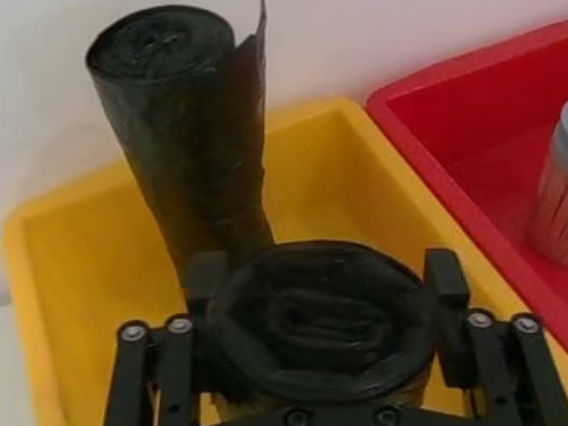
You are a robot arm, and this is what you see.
Between point x=38, y=160 and point x=450, y=163, the lens is nearest to point x=38, y=160.
The distance from the camera to point x=280, y=100 minus the distance to point x=276, y=395 comes out to 0.187 meters.
From the viewpoint of this photo, point x=410, y=176 is 0.287 meters away.
Point x=560, y=203 has a depth from the camera of 0.303 meters.
The camera sees point x=402, y=2 at a depth of 0.315 meters.
The vector from point x=450, y=163 to point x=410, y=176 has a length of 0.106 meters.
